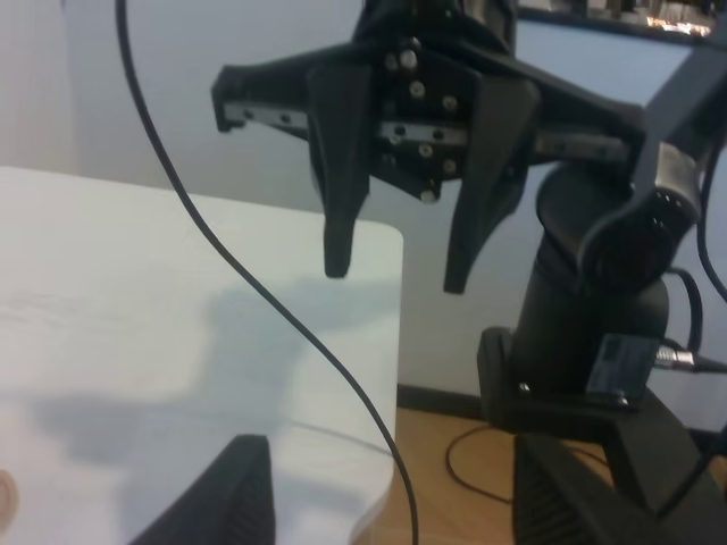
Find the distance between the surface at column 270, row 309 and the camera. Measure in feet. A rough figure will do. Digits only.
2
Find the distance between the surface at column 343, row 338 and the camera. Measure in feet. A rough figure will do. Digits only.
2
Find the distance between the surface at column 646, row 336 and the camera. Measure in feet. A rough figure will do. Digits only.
2
